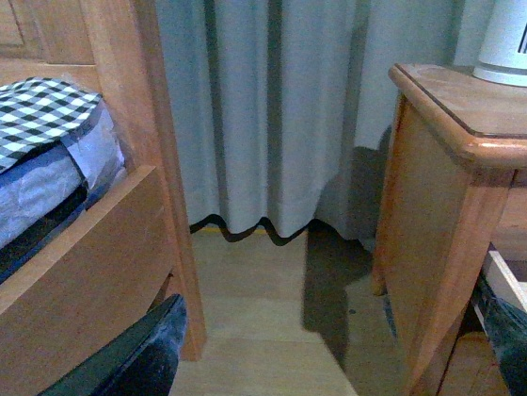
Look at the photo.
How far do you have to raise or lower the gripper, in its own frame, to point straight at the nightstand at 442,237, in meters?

0.132 m down

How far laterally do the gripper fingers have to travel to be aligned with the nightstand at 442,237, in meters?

0.140 m to the right

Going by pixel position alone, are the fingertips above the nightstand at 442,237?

No

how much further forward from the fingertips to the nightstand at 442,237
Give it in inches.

Approx. 10.2 in

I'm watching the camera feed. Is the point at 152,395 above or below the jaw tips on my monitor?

Below

